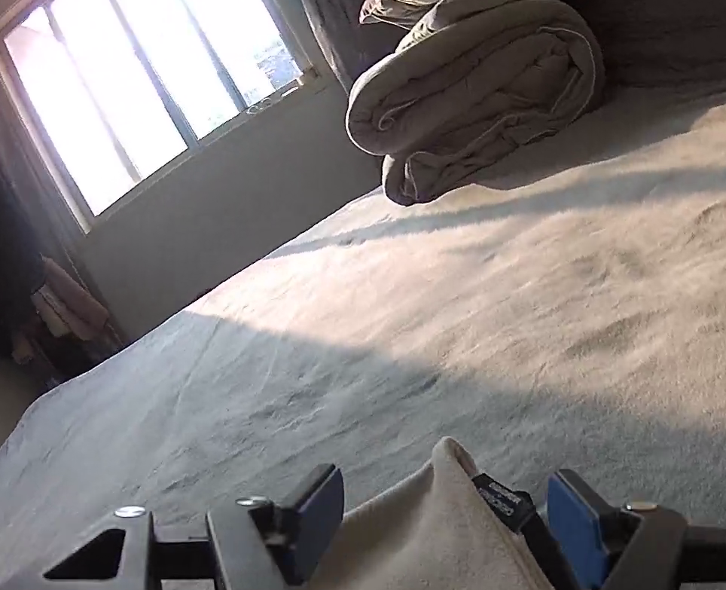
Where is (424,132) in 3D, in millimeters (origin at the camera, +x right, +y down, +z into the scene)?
(107, -300, 1004)

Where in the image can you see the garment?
(447, 542)

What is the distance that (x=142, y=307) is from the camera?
8.658ft

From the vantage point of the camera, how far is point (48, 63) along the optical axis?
2432mm

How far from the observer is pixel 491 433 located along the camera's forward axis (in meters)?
0.308

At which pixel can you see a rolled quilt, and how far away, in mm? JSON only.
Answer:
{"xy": [478, 91], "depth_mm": 980}

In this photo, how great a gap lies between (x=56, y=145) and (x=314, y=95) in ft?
4.548

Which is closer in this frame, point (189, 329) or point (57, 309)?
point (189, 329)

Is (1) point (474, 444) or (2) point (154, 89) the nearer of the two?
(1) point (474, 444)

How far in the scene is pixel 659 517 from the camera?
0.081 m

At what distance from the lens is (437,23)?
979mm

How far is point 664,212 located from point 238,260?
236.8 centimetres

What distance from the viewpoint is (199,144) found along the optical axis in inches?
100.28

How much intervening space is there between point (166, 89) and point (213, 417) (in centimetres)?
239.8

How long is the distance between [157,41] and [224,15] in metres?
0.362

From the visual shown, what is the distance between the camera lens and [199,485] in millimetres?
463

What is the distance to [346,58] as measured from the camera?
2.237 m

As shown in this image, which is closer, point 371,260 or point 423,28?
point 371,260

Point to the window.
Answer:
[138,44]

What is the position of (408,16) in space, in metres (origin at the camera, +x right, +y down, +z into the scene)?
(0.095, -0.709, 1.301)
